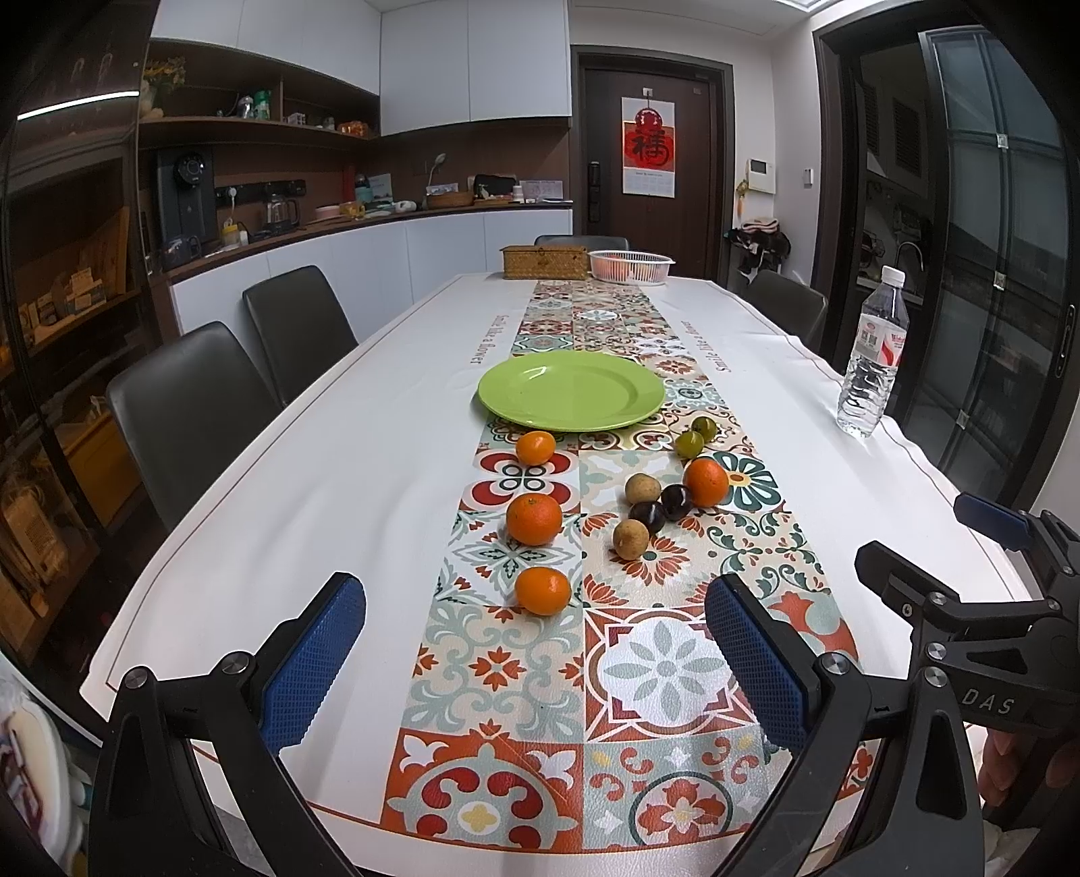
Query: i wonder if the small orange at (541, 589) is wider than 20 mm
Result: yep
Query: Say which is more distant from the camera: the green plate or the patterned table runner.
Result: the green plate
Query: In terms of distance to the camera, which is greater: the smooth patterned table cover at (478, 735) or the wooden box at (523, 263)?
Result: the wooden box
Query: Estimate, in the real 3D scene, the distance from the wooden box at (523, 263) to the green plate at (560, 391).
Result: approximately 833 mm
Query: Estimate the true distance between the patterned table runner at (598, 726) and the small orange at (541, 589).
Result: approximately 89 mm
